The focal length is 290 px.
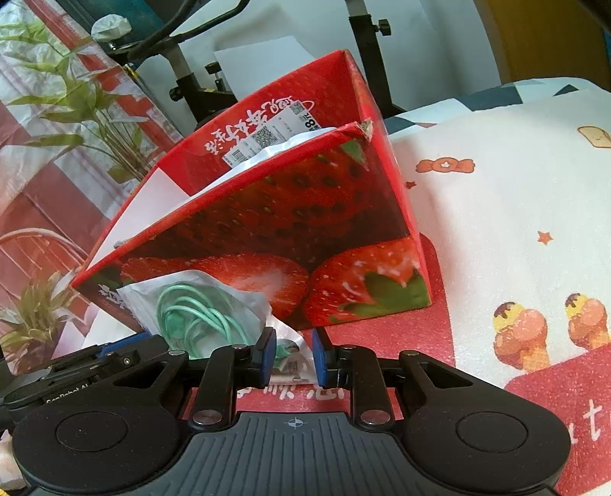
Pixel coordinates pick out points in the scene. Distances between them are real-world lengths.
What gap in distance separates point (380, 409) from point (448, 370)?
33 mm

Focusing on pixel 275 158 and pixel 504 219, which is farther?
pixel 504 219

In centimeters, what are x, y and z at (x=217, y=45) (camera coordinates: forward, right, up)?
(84.5, -29.9, 86.9)

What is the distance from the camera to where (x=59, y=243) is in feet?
1.489

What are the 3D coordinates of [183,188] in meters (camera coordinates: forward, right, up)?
(0.390, -0.163, 0.115)

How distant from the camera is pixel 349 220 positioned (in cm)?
11.9

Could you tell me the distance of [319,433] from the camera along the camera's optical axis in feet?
0.178

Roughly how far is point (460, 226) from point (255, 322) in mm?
161

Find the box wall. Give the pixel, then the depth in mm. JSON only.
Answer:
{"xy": [290, 213], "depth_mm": 121}

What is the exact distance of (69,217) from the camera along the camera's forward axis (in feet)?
1.575

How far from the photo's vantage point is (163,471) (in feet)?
0.134

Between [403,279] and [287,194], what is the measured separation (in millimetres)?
79

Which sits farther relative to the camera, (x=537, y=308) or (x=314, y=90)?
(x=314, y=90)

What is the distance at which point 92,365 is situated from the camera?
14.9 centimetres

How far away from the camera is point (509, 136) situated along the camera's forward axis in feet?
0.662

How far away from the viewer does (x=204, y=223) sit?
0.132 metres

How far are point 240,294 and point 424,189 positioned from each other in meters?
0.181

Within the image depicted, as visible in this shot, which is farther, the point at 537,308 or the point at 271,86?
the point at 271,86

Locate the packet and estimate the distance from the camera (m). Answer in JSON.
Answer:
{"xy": [198, 305], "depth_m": 0.175}
